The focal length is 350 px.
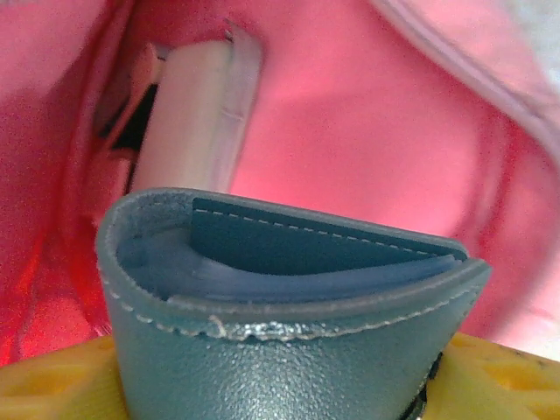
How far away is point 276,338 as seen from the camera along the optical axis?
0.053 m

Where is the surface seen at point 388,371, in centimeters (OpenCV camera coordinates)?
(2.0, 3.0, 6.4)

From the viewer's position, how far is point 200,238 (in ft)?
0.309

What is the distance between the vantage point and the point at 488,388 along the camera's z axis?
0.060 meters

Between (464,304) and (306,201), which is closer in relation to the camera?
(464,304)

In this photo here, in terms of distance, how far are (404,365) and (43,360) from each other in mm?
74

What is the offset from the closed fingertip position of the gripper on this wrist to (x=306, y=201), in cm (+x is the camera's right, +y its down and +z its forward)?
(1.9, -4.4, 15.9)

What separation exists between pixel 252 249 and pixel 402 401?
0.050 metres

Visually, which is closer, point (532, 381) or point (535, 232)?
point (532, 381)

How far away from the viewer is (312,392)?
0.198 ft

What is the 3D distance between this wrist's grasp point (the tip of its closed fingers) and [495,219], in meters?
0.182

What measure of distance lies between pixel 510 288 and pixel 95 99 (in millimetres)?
367

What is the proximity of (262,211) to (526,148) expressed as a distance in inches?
7.63

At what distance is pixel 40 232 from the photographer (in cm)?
32.7

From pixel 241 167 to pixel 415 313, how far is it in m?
0.213

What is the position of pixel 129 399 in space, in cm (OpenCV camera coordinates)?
(-3.1, 3.8, 6.9)

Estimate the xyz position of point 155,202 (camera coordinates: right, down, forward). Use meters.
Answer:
(-0.031, -0.003, 0.086)

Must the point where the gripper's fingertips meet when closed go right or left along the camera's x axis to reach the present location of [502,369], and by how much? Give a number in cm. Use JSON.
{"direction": "right", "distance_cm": 4.5}

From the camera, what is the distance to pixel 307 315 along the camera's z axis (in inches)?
2.10

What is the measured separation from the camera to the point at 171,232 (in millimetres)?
91

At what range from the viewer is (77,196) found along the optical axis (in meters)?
0.329

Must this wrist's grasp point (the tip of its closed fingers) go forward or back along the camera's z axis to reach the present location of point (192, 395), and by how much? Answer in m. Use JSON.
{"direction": "back", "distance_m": 0.034}

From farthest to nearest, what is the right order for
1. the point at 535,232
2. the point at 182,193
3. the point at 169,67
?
the point at 169,67 → the point at 535,232 → the point at 182,193

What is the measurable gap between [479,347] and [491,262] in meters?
0.166

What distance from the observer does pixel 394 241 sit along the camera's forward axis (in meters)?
0.089

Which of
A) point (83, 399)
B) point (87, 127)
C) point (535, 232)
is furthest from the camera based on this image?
point (87, 127)

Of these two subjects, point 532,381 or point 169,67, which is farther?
point 169,67
